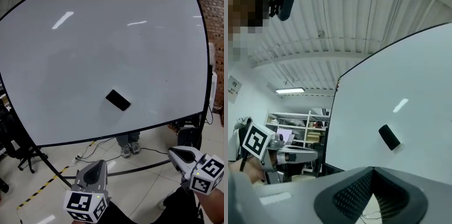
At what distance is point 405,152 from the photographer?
279mm

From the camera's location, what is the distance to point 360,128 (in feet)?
1.75

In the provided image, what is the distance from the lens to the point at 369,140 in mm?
451

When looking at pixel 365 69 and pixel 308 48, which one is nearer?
pixel 365 69

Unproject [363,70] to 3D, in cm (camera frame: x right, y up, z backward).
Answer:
(17.9, 34.5, -73.3)

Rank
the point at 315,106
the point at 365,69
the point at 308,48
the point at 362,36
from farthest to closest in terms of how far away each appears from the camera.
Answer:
the point at 315,106
the point at 308,48
the point at 362,36
the point at 365,69

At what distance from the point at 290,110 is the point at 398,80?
4577 mm

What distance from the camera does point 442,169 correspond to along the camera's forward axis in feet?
0.47

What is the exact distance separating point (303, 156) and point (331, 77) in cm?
307.5

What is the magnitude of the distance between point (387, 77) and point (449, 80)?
337mm

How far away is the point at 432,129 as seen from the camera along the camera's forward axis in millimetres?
217

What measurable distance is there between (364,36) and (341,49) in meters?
0.65

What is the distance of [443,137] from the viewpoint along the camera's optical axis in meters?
0.17

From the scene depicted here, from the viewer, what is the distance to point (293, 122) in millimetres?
4183

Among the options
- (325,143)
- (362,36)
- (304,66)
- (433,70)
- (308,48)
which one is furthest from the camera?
(304,66)

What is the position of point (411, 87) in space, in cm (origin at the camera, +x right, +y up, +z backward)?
(32.0, 12.4, -34.2)

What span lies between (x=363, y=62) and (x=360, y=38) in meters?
1.59

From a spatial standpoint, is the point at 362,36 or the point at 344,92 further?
the point at 362,36

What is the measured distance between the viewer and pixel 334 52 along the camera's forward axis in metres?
2.21

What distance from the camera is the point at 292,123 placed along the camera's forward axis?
4.19m

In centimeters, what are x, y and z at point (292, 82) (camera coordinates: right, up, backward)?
(-180.6, 108.7, -351.1)

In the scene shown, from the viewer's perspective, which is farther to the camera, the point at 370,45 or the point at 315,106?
the point at 315,106

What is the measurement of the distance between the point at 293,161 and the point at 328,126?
66.3 cm
